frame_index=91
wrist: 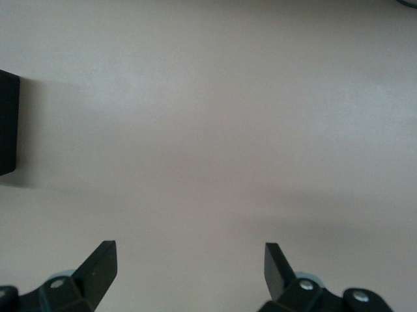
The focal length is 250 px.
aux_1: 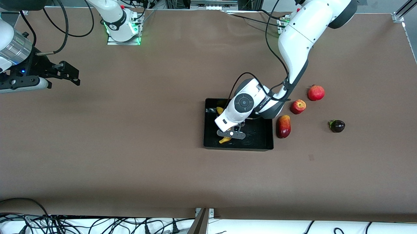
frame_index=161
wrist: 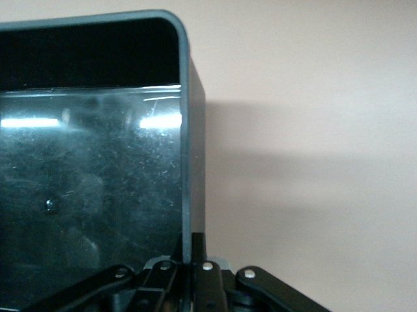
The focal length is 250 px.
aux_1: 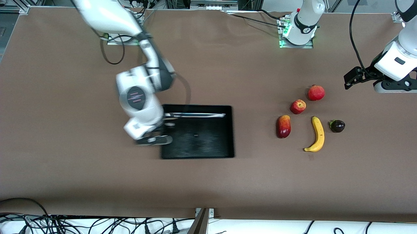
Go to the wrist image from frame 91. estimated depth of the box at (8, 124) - 546 mm.
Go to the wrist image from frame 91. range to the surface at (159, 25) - 541 mm.
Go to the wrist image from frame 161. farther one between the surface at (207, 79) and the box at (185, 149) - The surface at (207, 79).
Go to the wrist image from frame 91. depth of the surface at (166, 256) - 605 mm.
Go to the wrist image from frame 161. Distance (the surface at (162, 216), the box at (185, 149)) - 125 mm.
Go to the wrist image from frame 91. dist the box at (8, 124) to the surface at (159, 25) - 393 mm.
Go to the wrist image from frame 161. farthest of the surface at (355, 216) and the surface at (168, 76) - The surface at (355, 216).
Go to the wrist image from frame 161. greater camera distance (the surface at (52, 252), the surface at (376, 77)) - The surface at (376, 77).
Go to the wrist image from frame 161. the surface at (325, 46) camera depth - 292 mm.
